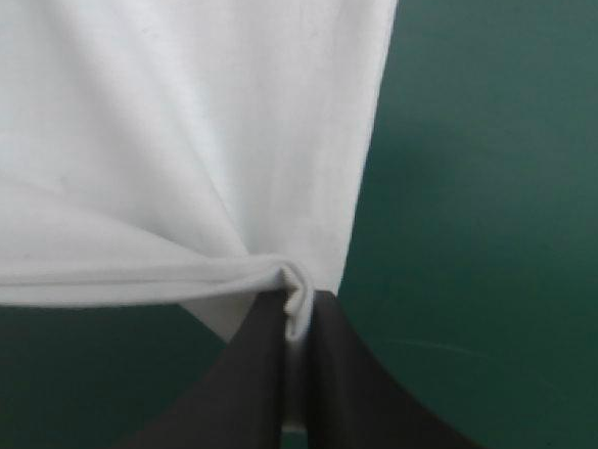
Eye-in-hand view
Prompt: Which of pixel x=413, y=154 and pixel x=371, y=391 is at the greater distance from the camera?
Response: Pixel x=413, y=154 is farther.

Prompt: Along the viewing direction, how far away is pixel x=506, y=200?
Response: Pixel x=506, y=200 sits about 17.5 cm away.

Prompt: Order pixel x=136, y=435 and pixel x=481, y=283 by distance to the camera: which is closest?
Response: That's pixel x=136, y=435.

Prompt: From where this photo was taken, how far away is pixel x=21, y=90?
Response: I'd say 16.5 cm.

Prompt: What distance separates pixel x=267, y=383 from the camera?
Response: It's roughly 8.2 cm from the lens.

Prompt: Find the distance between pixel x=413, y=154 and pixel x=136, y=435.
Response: roughly 13.0 cm

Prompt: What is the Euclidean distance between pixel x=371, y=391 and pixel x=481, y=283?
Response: 12.0 cm or so.

